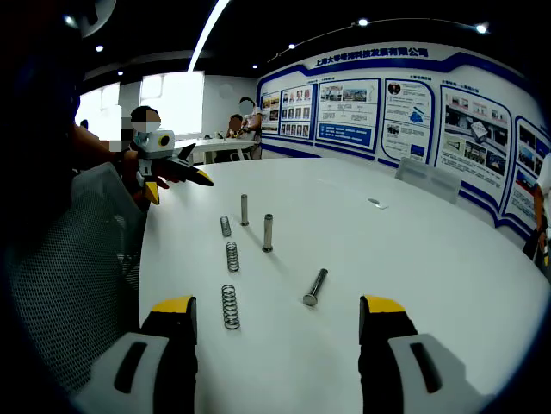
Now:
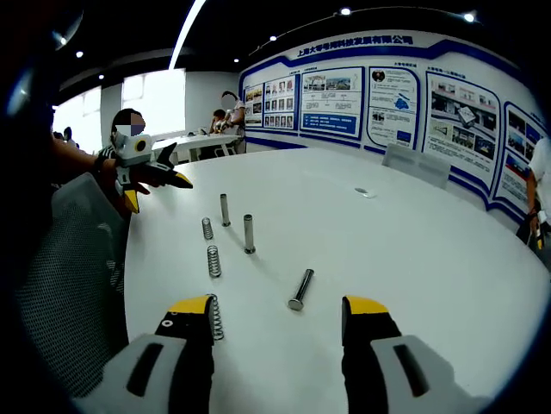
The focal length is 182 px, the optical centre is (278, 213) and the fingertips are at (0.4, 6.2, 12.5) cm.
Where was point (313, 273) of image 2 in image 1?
[327, 272]
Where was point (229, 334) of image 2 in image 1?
[244, 325]
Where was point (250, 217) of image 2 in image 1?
[270, 217]
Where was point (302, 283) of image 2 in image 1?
[316, 281]
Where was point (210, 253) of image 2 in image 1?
[229, 248]
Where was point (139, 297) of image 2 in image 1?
[154, 286]
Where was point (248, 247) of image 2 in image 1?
[266, 246]
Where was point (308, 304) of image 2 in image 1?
[322, 300]
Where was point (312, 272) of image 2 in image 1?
[326, 271]
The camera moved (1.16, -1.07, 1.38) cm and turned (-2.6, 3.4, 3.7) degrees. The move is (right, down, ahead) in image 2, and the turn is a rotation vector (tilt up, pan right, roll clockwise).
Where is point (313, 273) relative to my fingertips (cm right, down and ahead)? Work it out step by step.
In image 1: (327, 272)
Lens distortion: too large to triangulate
Estimated depth: about 22.0 cm
Right of the camera: about 4.4 cm
Down from the camera: about 7.6 cm
From the fingertips = (right, down, depth) - fingertips = (4.4, 7.6, 22.0) - (0.4, 6.2, 12.5) = (4.0, 1.4, 9.5) cm
Is that point where the fingertips would close? no
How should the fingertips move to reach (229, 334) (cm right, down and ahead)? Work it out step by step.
In image 1: (244, 325)
Lens distortion: too large to triangulate
Estimated depth: about 14.6 cm
Right of the camera: about -4.9 cm
Down from the camera: about 11.9 cm
From the fingertips = (right, down, depth) - fingertips = (-4.9, 11.9, 14.6) - (0.4, 6.2, 12.5) = (-5.3, 5.7, 2.1) cm
Is that point where the fingertips would close? no
